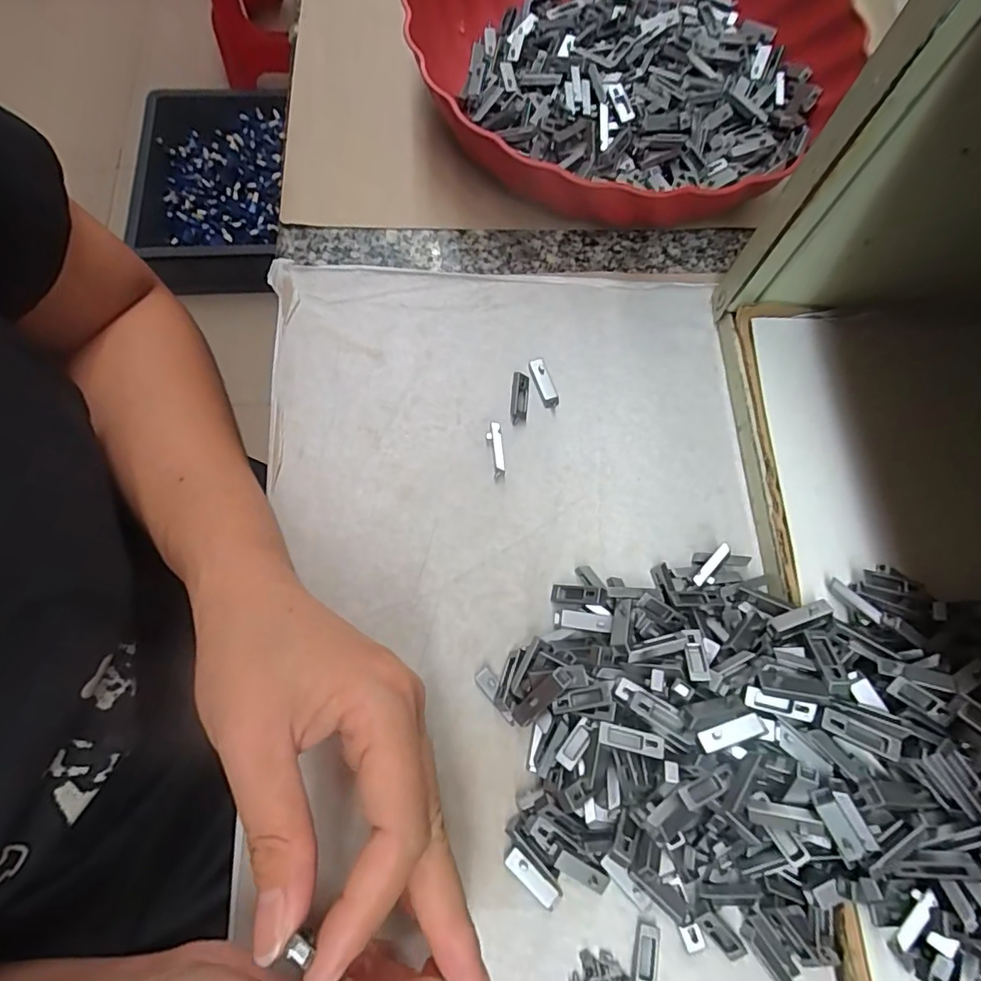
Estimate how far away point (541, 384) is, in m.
0.269
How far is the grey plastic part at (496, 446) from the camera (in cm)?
25.7
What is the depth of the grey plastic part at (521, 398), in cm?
26.8
